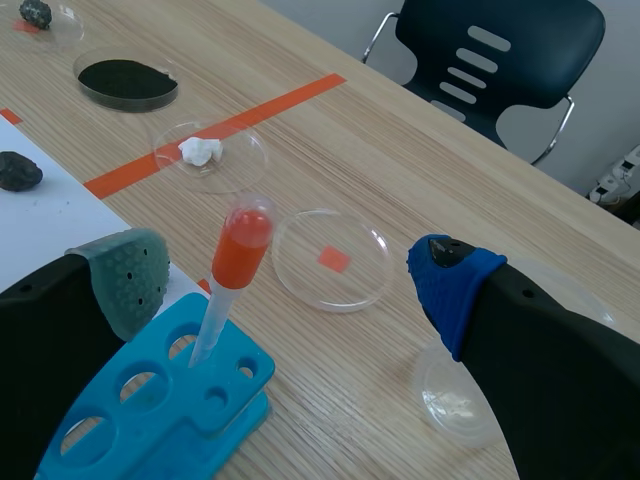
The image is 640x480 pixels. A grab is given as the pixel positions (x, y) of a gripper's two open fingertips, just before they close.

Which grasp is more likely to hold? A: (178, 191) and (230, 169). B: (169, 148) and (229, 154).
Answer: B

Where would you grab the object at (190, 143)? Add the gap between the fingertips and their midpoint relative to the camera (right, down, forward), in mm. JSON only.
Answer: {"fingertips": [[157, 160], [242, 154]], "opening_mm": 68, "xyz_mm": [-102, -66, 320]}

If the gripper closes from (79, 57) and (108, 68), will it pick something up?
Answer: Yes

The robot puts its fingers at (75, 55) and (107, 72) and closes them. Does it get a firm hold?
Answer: Yes

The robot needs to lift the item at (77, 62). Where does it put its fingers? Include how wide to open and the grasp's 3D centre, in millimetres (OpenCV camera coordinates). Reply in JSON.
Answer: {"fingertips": [[71, 54], [117, 70]], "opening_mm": 45, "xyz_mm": [-218, -165, 363]}

